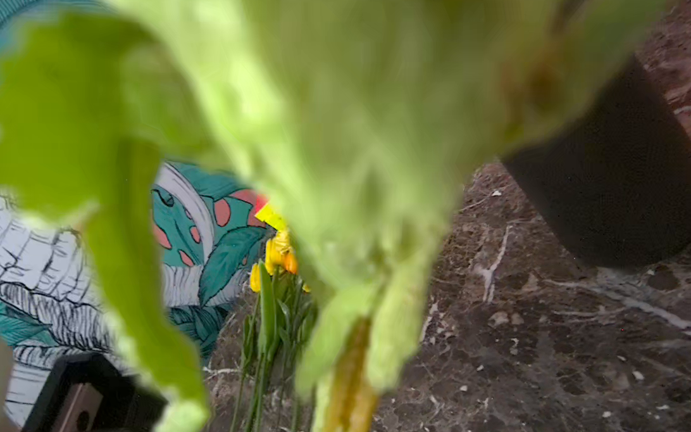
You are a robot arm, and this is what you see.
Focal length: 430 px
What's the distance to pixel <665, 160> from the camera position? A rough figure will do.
Close to 25 centimetres.
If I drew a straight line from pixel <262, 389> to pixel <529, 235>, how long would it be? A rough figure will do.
36 centimetres
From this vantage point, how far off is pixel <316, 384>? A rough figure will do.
That's 8 centimetres.
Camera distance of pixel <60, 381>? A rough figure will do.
It's 13 centimetres away.
